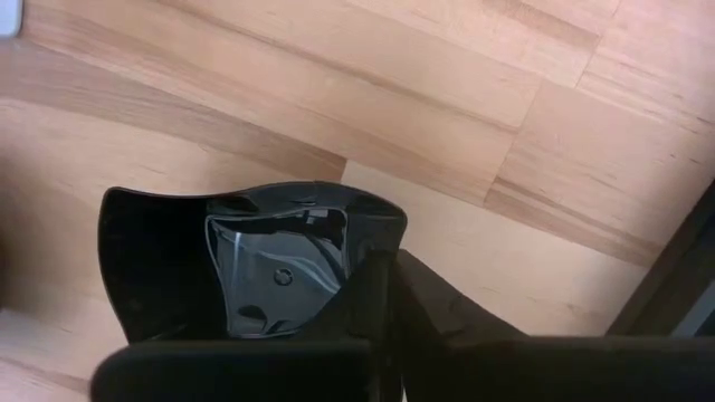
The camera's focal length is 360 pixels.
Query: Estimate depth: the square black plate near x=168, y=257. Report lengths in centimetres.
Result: 12.3 cm or so.
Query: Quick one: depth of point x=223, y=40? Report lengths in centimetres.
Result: Close to 11.7 cm.
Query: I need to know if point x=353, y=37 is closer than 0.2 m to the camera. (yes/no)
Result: yes
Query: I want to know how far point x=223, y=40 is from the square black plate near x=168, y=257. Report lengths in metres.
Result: Looks like 0.075 m.
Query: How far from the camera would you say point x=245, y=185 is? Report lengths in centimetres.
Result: Somewhere near 13.1 cm.
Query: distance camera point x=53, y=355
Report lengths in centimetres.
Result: It's about 16.0 cm away.
